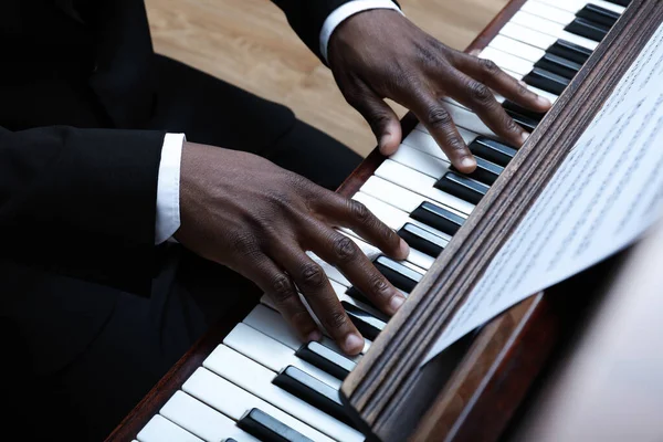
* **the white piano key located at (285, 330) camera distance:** 84 cm
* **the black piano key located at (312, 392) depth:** 81 cm
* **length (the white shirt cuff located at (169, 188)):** 8 cm
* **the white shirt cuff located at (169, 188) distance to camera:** 86 cm
